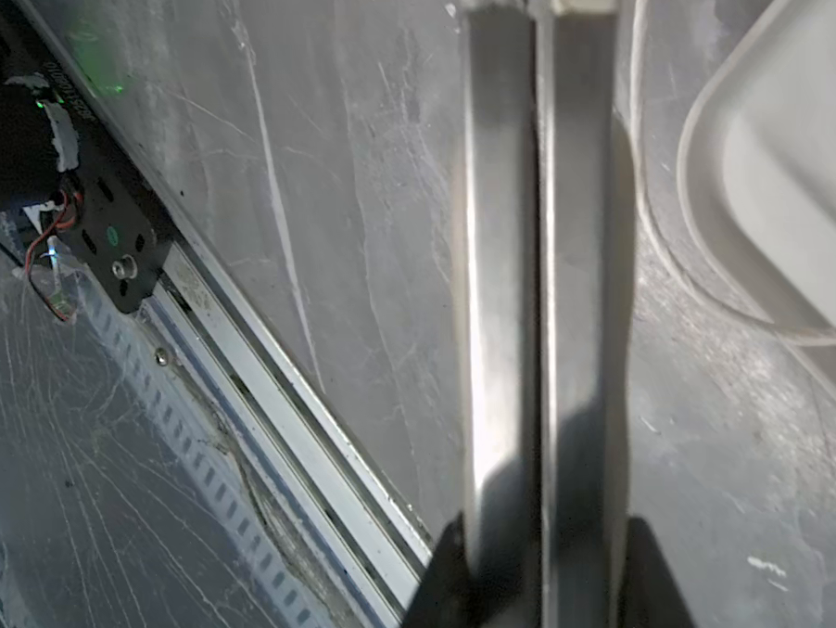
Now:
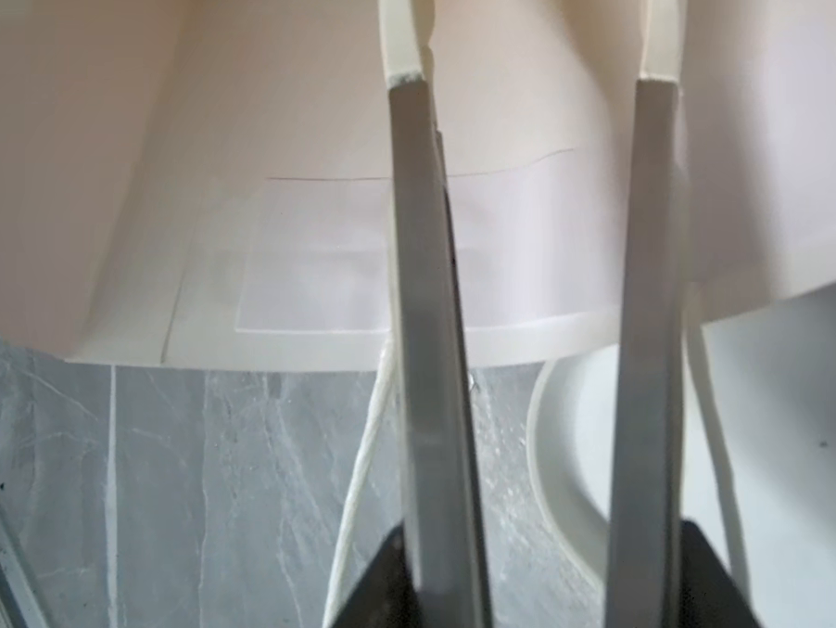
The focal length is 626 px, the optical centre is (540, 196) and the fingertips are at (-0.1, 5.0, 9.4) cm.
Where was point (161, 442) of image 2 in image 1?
[313, 159]
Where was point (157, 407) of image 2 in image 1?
[304, 128]
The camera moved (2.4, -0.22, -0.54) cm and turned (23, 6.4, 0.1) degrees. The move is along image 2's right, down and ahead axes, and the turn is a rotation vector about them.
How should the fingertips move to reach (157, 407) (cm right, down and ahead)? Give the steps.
Match in image 1: (304, 128)
Lens distortion: small
Corrected for the turn = (304, 128) rotated by (-23, -6.4, -0.1) degrees = (208, 389)
Disparity in x = 208 - 157 = 51 px
Pixels from centre = 208 - 540 = -332 px
Depth = (focal length · move right - pixels from centre · move ahead) / disparity = (626 · 2.4 - (-332) · (-0.54)) / 51 = (1502.4 - 179.28) / 51 = 1323.12 / 51 = 25.9 cm
Right of the camera ≈ -16.0 cm
Down from the camera ≈ 8.3 cm
Offset = (right, down, depth) - fingertips = (-16.0, 8.3, 25.9) - (-0.1, 5.0, 9.4) = (-15.9, 3.3, 16.5) cm
Is that point where the fingertips would close? no
